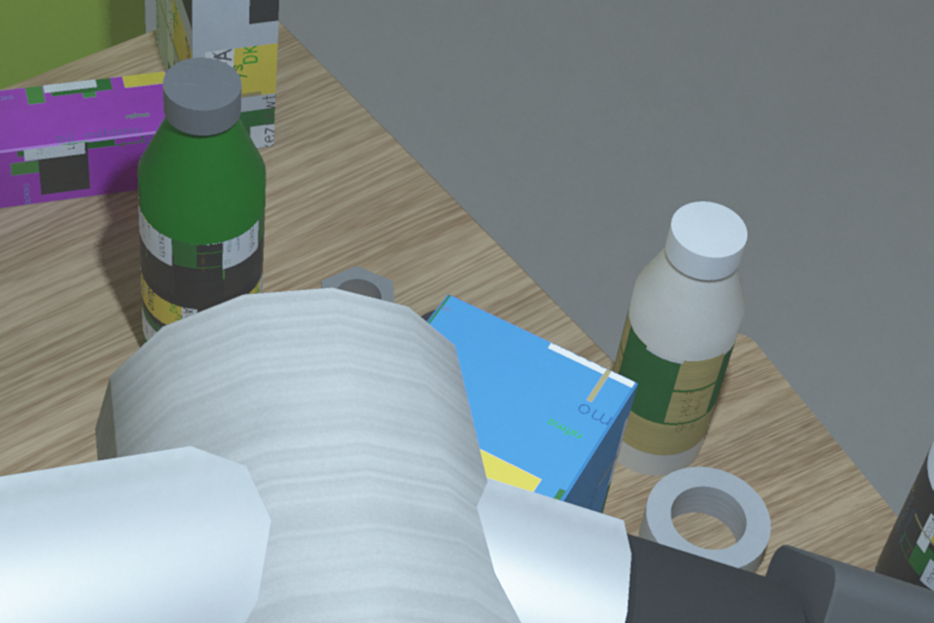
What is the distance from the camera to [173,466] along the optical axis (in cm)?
43.8

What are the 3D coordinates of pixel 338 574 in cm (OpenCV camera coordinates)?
(-2.8, 5.8, 42.5)

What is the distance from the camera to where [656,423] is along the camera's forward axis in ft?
2.656

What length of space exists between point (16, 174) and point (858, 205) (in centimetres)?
137.1

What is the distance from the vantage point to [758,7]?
7.571 feet

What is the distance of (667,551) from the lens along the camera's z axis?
1.599 ft

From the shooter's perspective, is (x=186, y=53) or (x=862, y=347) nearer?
(x=186, y=53)

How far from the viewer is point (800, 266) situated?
2.031 meters

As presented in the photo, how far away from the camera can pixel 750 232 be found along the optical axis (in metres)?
2.057

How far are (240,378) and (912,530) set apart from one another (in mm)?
347

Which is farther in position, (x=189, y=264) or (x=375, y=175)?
(x=375, y=175)

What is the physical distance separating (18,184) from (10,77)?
0.266 metres

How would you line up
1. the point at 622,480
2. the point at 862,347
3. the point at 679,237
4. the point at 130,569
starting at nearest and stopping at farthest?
the point at 130,569 < the point at 679,237 < the point at 622,480 < the point at 862,347

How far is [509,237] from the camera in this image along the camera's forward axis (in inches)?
79.33

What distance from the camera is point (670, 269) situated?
76.0 centimetres

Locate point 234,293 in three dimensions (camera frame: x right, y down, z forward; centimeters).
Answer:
(-9.6, -0.7, 80.1)

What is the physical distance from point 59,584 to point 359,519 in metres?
0.072

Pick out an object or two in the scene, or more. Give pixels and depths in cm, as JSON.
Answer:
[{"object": "bottle", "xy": [199, 199], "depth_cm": 75.6}]
